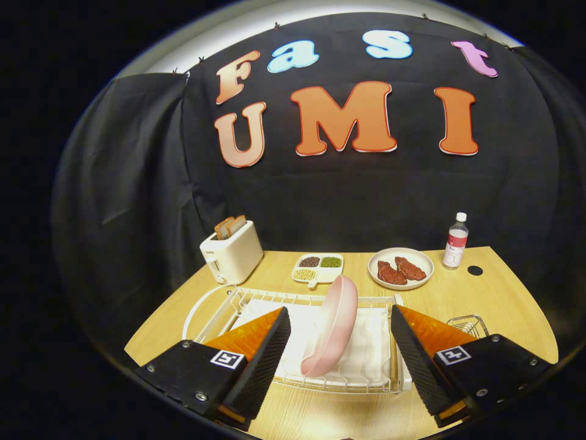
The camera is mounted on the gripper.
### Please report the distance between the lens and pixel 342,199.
Around 70.0 centimeters.

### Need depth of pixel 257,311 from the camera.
Around 44.1 centimeters.

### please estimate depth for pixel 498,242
Around 47.2 centimeters.

